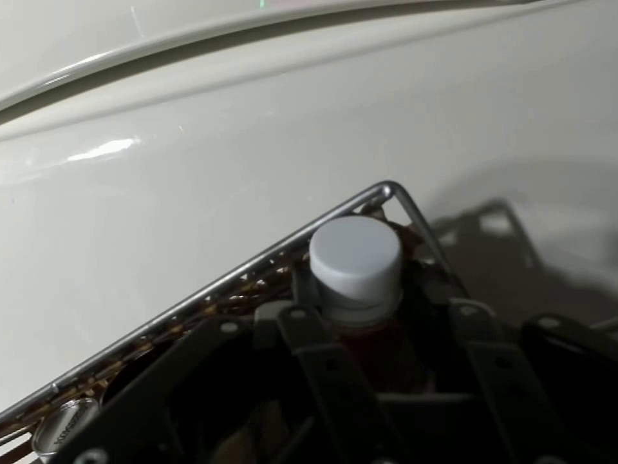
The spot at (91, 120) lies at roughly 27.9 centimetres from the camera.
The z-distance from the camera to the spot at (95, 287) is 30.2 centimetres.
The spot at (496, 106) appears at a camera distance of 26.0 centimetres.
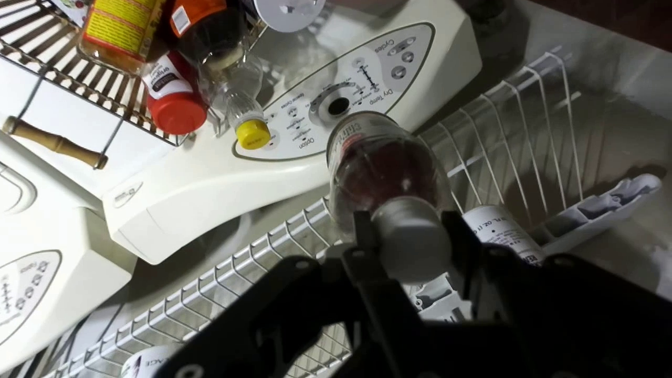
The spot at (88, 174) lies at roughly 62.7 centimetres from the camera.
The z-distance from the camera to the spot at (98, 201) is 66.2 centimetres.
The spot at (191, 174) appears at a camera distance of 61.1 centimetres.
